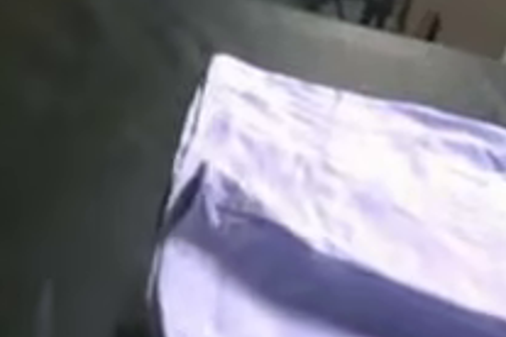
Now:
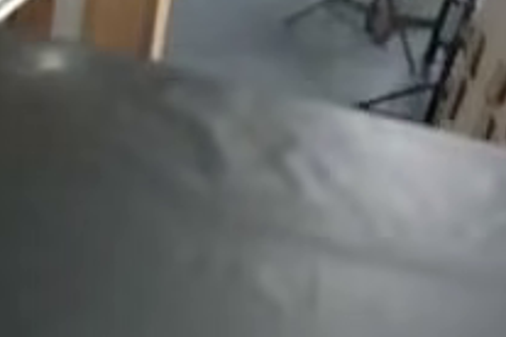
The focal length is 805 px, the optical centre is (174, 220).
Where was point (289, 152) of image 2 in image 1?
[175, 29]
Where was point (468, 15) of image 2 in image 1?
out of view
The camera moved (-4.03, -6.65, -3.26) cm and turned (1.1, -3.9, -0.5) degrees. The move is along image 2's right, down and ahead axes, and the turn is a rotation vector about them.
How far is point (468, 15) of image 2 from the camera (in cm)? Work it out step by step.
Match in image 1: out of view, so can't triangulate
Estimated depth: about 250.7 cm
